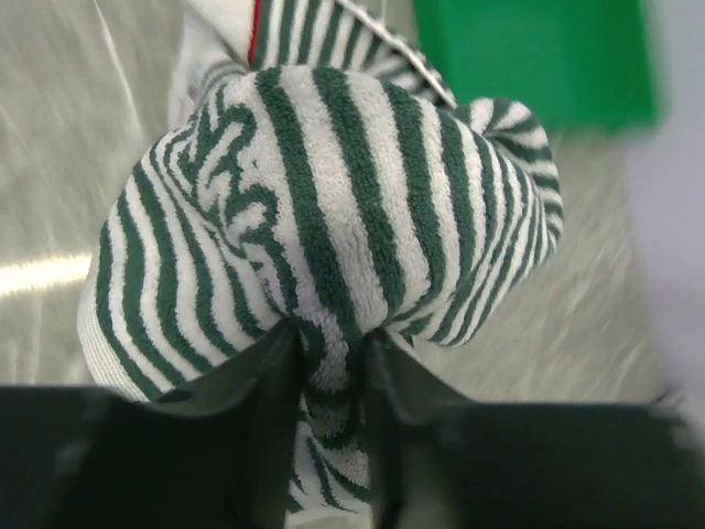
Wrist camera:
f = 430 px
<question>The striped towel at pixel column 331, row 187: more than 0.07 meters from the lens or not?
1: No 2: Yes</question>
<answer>2: Yes</answer>
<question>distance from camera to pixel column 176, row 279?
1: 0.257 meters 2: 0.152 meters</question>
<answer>2: 0.152 meters</answer>
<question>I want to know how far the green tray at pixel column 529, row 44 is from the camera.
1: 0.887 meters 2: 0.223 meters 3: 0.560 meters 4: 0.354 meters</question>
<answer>3: 0.560 meters</answer>
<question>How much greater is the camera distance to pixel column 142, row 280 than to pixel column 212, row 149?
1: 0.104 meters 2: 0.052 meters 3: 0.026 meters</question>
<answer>3: 0.026 meters</answer>
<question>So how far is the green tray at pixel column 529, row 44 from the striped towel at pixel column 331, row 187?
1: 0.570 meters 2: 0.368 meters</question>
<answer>1: 0.570 meters</answer>
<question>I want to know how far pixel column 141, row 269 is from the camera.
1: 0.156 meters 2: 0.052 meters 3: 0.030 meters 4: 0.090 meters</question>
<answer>1: 0.156 meters</answer>
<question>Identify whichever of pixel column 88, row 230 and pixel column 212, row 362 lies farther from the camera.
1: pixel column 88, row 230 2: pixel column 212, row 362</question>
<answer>1: pixel column 88, row 230</answer>
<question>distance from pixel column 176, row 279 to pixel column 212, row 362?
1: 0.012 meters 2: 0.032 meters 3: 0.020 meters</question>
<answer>2: 0.032 meters</answer>
